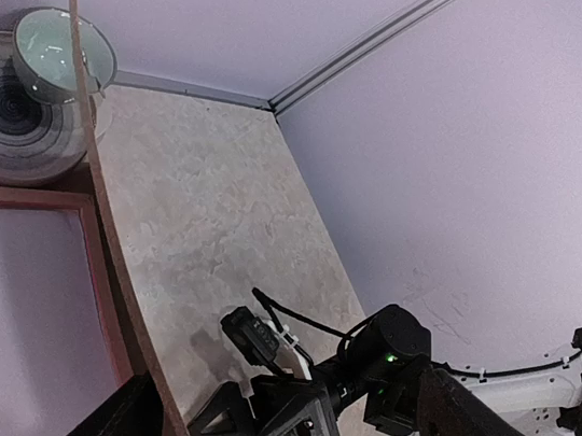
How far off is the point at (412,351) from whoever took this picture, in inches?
12.8 inches.

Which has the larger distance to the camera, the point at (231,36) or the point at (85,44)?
The point at (231,36).

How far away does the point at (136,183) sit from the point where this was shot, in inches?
16.0 inches.

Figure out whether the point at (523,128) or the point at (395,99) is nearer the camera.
The point at (523,128).

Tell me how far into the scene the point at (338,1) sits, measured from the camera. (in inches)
21.1 inches.

